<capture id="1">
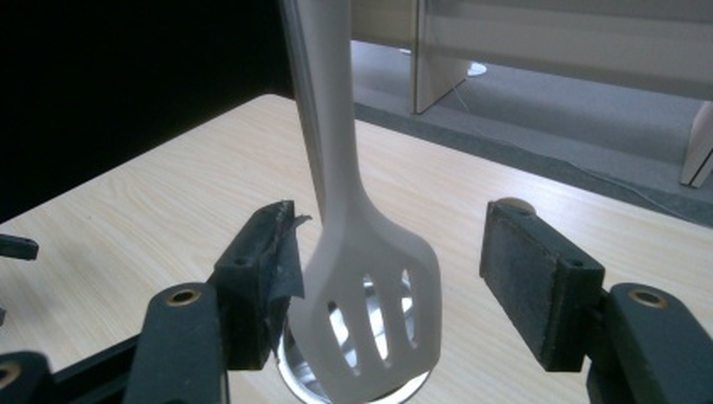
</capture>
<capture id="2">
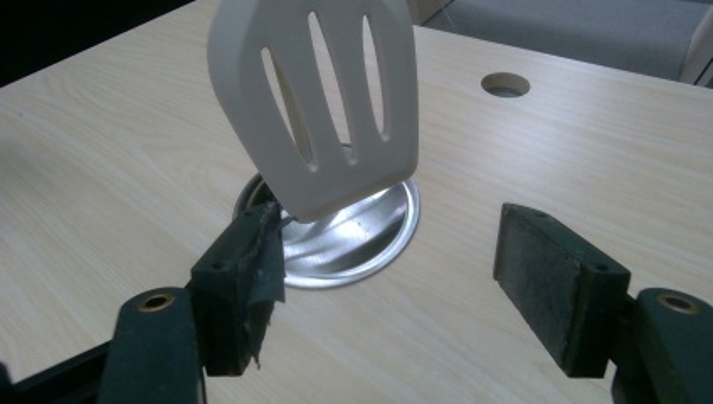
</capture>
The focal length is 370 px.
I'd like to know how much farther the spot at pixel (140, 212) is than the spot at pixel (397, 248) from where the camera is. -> Approximately 48 mm.
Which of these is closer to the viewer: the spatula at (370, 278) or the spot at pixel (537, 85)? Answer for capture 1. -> The spatula at (370, 278).
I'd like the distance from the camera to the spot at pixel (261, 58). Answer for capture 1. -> Approximately 936 mm.
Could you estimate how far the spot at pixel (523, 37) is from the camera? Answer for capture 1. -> Approximately 1466 mm.
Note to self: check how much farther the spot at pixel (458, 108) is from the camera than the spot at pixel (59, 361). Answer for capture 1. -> Approximately 1672 mm.
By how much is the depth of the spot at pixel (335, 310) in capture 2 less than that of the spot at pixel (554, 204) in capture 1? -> 204 mm.
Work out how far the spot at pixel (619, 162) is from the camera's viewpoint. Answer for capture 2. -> Approximately 300 mm.
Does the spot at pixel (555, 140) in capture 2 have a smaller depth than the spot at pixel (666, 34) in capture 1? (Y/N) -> Y.
